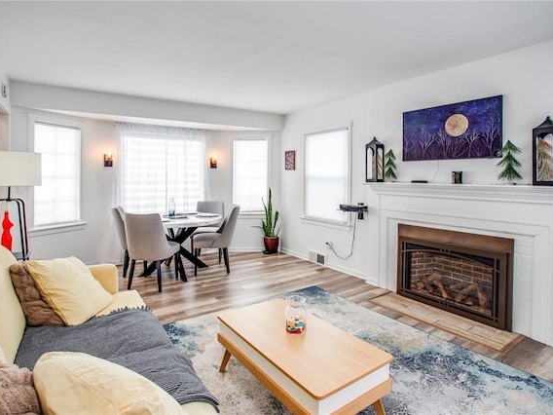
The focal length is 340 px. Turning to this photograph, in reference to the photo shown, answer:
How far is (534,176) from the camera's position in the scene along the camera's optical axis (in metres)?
2.94

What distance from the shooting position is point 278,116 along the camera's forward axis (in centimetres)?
625

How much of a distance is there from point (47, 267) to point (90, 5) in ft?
5.81

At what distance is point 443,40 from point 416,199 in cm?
165

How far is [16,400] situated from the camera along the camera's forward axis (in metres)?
0.85

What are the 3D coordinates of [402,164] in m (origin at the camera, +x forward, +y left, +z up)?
(4.17, -1.51, 0.52)

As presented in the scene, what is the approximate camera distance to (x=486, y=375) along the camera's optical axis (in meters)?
2.42

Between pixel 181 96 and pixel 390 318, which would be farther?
pixel 181 96

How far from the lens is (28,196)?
439cm

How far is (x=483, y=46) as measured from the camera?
121 inches

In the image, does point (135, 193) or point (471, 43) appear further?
point (135, 193)

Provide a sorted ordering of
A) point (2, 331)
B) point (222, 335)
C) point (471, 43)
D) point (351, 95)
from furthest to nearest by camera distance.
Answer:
point (351, 95) > point (471, 43) > point (222, 335) > point (2, 331)

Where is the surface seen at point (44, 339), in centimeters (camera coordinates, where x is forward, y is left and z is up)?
(183, 126, -71)

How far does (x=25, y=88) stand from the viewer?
13.6 feet

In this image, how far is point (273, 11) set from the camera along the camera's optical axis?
7.88 ft

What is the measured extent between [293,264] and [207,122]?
104 inches

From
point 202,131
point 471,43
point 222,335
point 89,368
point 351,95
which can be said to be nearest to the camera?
point 89,368

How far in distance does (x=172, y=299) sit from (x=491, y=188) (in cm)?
340

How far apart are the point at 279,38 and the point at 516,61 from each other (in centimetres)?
215

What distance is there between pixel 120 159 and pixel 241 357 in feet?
13.9

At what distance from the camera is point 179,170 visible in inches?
233

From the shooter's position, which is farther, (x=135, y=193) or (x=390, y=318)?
(x=135, y=193)

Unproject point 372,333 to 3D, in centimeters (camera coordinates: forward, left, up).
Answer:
(303, -84, -110)
